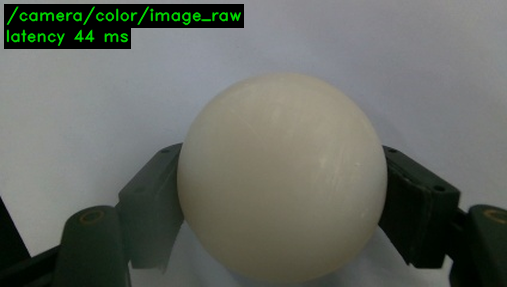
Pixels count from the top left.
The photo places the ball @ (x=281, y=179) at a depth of 6.6 cm.
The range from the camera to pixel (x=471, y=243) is 5.8 cm.
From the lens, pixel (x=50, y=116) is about 12.4 cm away.
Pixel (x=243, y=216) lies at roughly 6.8 cm from the camera.
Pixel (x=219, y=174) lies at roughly 6.9 cm from the camera.
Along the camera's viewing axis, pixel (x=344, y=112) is 7.3 cm out.
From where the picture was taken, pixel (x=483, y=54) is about 11.5 cm away.
